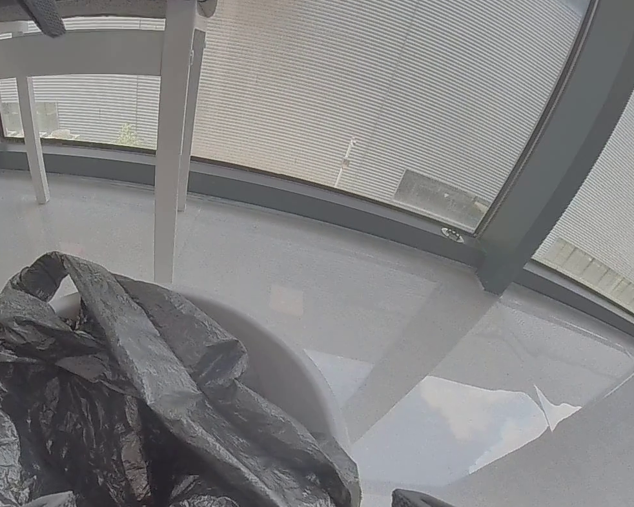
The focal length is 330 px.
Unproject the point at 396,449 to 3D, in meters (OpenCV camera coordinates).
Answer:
(0.127, 0.270, 0.431)

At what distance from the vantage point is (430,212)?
3.250ft

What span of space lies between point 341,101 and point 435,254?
18.49 inches

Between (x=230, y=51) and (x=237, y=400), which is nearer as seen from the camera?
(x=237, y=400)

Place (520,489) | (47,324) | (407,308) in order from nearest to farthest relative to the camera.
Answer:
1. (47,324)
2. (520,489)
3. (407,308)

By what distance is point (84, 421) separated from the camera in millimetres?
178

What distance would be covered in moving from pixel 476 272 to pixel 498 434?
53.8 cm

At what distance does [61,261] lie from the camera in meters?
0.19

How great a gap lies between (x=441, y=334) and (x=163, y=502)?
0.64 meters

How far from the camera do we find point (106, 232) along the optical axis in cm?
60.4

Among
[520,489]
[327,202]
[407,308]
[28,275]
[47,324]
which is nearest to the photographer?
[47,324]

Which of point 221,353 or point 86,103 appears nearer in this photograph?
point 221,353

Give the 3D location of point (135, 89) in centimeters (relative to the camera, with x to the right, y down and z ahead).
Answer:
(-41.8, -42.9, 73.1)

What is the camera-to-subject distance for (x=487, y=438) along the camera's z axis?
0.51 metres

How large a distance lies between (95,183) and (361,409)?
80.2 centimetres

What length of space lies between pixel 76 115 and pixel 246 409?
3.124ft

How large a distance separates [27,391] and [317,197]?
2.539 feet

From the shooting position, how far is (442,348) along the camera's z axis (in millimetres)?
652

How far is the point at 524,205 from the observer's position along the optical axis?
853mm

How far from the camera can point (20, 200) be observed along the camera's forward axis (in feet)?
2.00

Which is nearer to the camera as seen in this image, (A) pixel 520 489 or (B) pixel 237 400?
(B) pixel 237 400

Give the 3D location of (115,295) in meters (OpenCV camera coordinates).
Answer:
(-0.125, 0.022, 0.184)

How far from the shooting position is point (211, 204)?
31.52 inches
